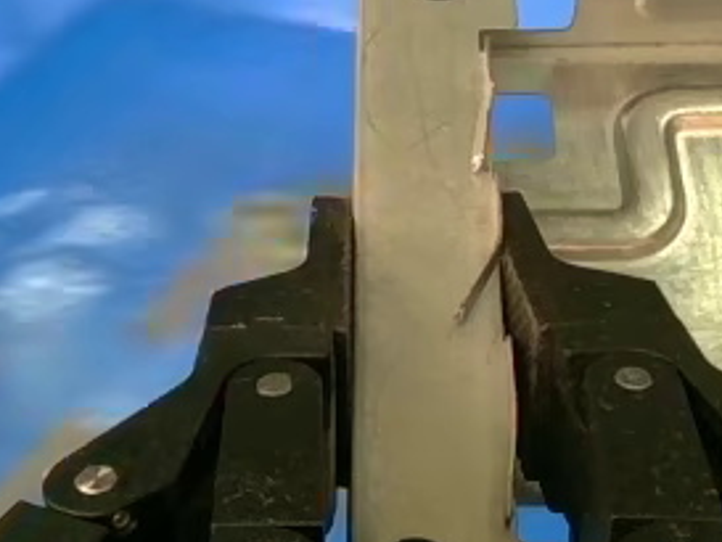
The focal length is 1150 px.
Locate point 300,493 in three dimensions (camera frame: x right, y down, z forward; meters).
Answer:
(-0.006, 0.020, 0.107)

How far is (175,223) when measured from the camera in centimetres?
37.8

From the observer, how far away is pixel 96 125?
426mm

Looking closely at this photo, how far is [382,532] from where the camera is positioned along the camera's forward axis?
137 mm

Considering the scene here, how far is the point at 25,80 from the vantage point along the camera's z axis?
1.501 ft

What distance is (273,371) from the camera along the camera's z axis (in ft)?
0.41

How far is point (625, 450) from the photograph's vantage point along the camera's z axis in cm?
11.2

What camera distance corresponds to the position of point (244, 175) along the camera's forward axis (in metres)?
0.39

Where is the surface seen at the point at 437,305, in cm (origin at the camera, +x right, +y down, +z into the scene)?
(1.0, 0.4, 15.2)

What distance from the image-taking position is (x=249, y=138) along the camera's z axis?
406 millimetres

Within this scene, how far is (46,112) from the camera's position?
439 mm
